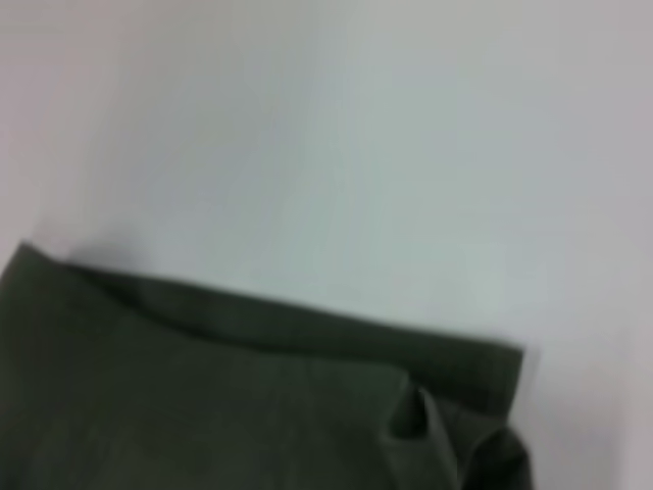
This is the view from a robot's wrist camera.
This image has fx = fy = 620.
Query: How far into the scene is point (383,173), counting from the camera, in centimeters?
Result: Approx. 30.1 cm.
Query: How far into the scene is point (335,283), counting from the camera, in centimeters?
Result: Approx. 28.4 cm.
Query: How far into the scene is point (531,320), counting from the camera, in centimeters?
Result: Approx. 25.9 cm.
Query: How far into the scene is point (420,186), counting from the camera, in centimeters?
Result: Approx. 29.4 cm.
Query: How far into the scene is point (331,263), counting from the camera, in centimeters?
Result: Approx. 28.8 cm.
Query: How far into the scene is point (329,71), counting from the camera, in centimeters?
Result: Approx. 33.2 cm.
